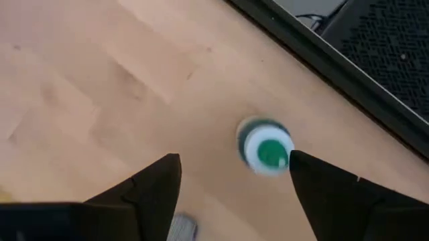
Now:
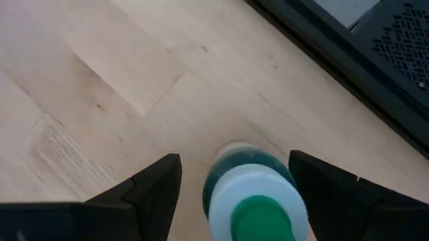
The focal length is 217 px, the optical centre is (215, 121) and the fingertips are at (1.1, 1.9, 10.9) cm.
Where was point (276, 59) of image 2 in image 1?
[262, 55]
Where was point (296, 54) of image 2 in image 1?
[277, 50]
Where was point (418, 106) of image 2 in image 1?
[373, 93]
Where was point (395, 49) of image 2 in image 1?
[361, 48]
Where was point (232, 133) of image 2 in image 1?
[238, 113]
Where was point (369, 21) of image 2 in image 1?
[337, 22]
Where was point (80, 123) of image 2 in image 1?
[124, 111]
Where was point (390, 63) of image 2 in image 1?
[357, 61]
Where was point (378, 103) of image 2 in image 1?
[341, 86]
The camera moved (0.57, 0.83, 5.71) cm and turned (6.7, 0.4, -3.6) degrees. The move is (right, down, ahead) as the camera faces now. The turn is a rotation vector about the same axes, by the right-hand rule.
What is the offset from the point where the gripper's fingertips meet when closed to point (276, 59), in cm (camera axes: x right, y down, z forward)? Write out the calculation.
Same point in image 1: (262, 55)
Lens distortion: small
Corrected for the turn = (262, 55) rotated by (-6.7, -0.4, 3.6) degrees = (262, 85)
Shift in y = 85 - 59 = 26 px
Pixels from centre = 85 - 121 = -36 px
Depth = (focal length * move down - pixels from centre * move ahead) / shift = (217 * 0.83 - (-36) * 5.71) / 26 = (180.11 - (-205.56)) / 26 = 385.67 / 26 = 14.8 cm
Right of the camera = (x - centre x) * depth / focal length = (276 - 215) * 14.8 / 217 = 4.2 cm
Down from the camera = (y - centre y) * depth / focal length = (59 - 121) * 14.8 / 217 = -4.2 cm
From the fingertips = (right, down, depth) - fingertips = (4.2, -4.2, 14.8) - (1.1, 1.9, 10.9) = (3.1, -6.1, 3.9) cm
Is that point where the fingertips would close? no
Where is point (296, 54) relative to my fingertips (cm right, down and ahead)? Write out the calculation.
Same point in image 1: (277, 50)
Lens distortion: small
Corrected for the turn = (277, 50) rotated by (-6.7, -0.4, 3.6) degrees = (277, 81)
Shift in y = 81 - 54 = 27 px
Pixels from centre = 81 - 121 = -40 px
Depth = (focal length * move down - pixels from centre * move ahead) / shift = (217 * 0.83 - (-40) * 5.71) / 27 = (180.11 - (-228.4)) / 27 = 408.51 / 27 = 15.1 cm
Right of the camera = (x - centre x) * depth / focal length = (296 - 215) * 15.1 / 217 = 5.6 cm
Down from the camera = (y - centre y) * depth / focal length = (54 - 121) * 15.1 / 217 = -4.7 cm
From the fingertips = (right, down, depth) - fingertips = (5.6, -4.7, 15.1) - (1.1, 1.9, 10.9) = (4.5, -6.6, 4.2) cm
Is that point where the fingertips would close? no
